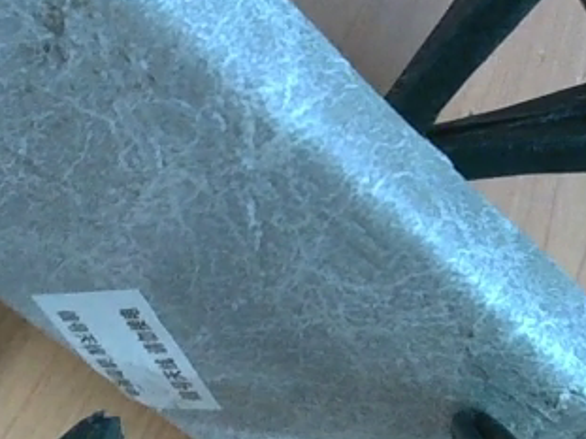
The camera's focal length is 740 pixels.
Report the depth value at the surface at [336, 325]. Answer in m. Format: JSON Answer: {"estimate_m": 0.094}
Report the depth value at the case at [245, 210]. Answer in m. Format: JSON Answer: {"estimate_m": 0.085}
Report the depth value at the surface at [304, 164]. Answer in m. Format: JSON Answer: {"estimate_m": 0.080}
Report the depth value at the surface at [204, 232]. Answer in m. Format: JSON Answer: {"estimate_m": 0.089}
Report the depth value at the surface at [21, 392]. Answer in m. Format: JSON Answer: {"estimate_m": 0.133}
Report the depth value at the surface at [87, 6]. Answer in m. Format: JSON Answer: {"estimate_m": 0.073}
